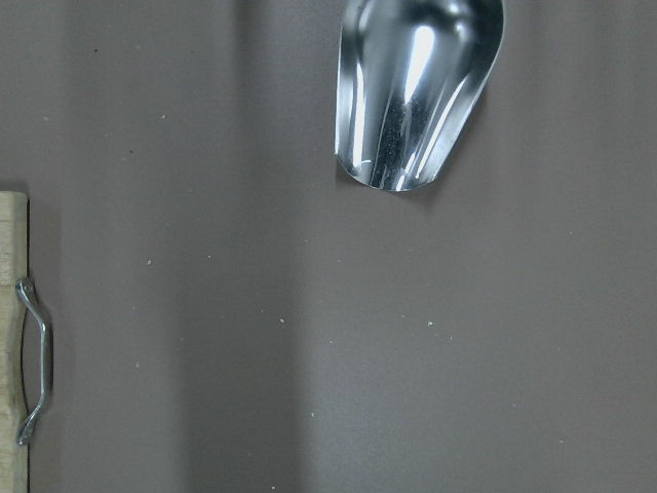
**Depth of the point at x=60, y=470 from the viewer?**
13.7 in

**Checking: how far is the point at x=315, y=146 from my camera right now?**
13.1 in

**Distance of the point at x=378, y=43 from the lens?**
11.9 in

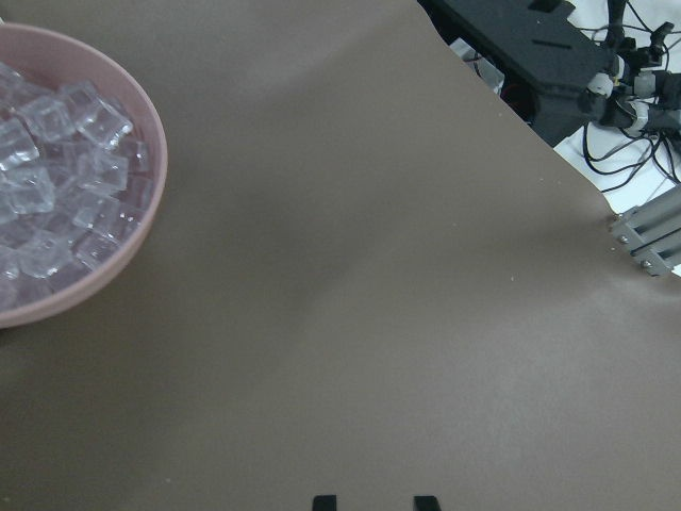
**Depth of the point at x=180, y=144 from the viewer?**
16.5 in

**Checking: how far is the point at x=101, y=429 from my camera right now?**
12.8 in

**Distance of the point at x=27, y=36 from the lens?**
12.4 in

